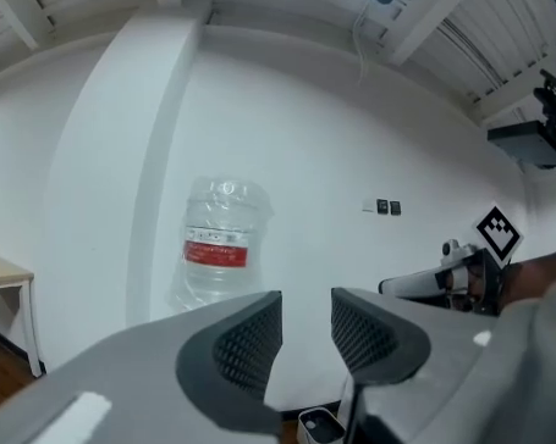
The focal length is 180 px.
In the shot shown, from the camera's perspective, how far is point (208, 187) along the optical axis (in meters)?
0.496

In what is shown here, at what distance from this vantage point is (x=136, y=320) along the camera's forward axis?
22.72 inches

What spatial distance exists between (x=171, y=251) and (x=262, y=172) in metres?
0.611

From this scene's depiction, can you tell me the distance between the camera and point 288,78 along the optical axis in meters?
1.058

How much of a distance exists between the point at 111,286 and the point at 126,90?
0.859 metres

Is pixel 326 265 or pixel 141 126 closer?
pixel 141 126

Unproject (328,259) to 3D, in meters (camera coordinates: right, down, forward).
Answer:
(0.280, 0.208, 1.027)

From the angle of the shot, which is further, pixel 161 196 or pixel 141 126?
pixel 161 196

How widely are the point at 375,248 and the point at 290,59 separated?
1.463 metres

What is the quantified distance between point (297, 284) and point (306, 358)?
1.454ft

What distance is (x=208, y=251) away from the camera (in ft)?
1.531

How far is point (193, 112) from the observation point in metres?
0.860

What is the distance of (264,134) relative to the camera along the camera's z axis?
974 mm

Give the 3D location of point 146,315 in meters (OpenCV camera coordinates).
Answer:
(-0.583, 0.447, 0.674)

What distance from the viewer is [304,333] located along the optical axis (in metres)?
0.943

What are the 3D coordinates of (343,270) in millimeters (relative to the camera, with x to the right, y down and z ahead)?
(383, 280, 1052)

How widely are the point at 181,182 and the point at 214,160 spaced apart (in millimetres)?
206

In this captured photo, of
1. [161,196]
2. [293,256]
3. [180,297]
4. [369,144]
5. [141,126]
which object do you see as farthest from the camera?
[369,144]

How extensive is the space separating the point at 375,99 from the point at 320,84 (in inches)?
20.91

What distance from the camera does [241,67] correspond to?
965 millimetres

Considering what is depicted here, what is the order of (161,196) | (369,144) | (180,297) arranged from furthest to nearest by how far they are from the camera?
(369,144) > (161,196) > (180,297)

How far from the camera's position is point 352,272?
1.068 m

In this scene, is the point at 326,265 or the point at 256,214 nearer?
the point at 256,214
